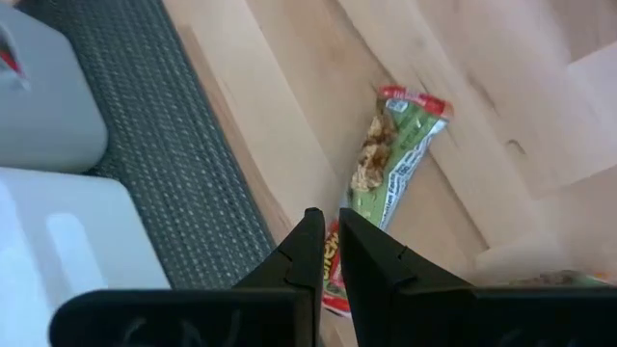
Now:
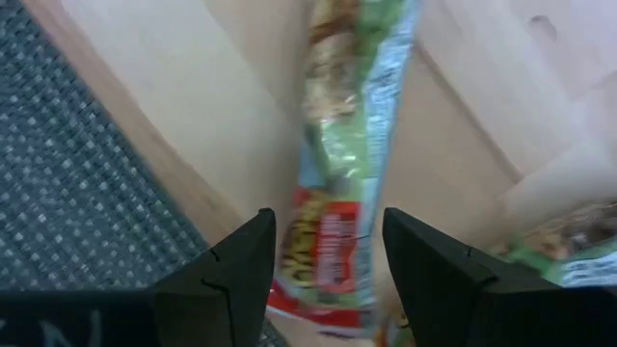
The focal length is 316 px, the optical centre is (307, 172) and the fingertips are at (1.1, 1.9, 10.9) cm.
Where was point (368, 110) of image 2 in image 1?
[388, 187]
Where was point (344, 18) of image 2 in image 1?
[387, 137]
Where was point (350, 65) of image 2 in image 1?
[384, 162]
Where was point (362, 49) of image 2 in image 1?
[394, 154]
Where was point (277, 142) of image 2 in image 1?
[330, 196]
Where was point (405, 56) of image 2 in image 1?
[418, 161]
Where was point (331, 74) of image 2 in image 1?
[371, 164]
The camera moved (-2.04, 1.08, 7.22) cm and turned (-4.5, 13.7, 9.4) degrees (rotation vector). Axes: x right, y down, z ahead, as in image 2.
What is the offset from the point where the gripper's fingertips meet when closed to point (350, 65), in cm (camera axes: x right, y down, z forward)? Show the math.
Match in image 1: (384, 162)
Lens distortion: small
With the camera's turn undone = (384, 162) rotated by (4.5, -13.7, -9.4) degrees = (303, 132)
Shift in y = 132 - 65 = 67 px
Pixels from centre = 132 - 172 = -40 px
Depth = (focal length × move down - pixels from centre × move ahead) / shift = (316 × 1.08 - (-40) × 7.22) / 67 = (341.28 - (-288.8)) / 67 = 630.08 / 67 = 9.4 cm
Right of the camera = (x - centre x) × depth / focal length = (350 - 307) × 9.4 / 316 = 1.3 cm
Down from the camera = (y - centre y) × depth / focal length = (65 - 172) × 9.4 / 316 = -3.2 cm
From the fingertips = (right, down, depth) - fingertips = (1.3, -3.2, 9.4) - (1.1, 1.9, 10.9) = (0.2, -5.1, -1.5) cm
Between the fingers? no
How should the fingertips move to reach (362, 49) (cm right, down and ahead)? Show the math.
Match in image 1: (394, 154)
Lens distortion: small
With the camera's turn undone = (394, 154) rotated by (4.5, -13.7, -9.4) degrees = (311, 122)
Shift in y = 122 - 49 = 73 px
Pixels from centre = 122 - 172 = -50 px
Depth = (focal length × move down - pixels from centre × move ahead) / shift = (316 × 1.08 - (-50) × 7.22) / 73 = (341.28 - (-361)) / 73 = 702.28 / 73 = 9.6 cm
Right of the camera = (x - centre x) × depth / focal length = (362 - 307) × 9.6 / 316 = 1.7 cm
Down from the camera = (y - centre y) × depth / focal length = (49 - 172) × 9.6 / 316 = -3.7 cm
From the fingertips = (right, down, depth) - fingertips = (1.7, -3.7, 9.6) - (1.1, 1.9, 10.9) = (0.6, -5.6, -1.3) cm
Between the fingers? no
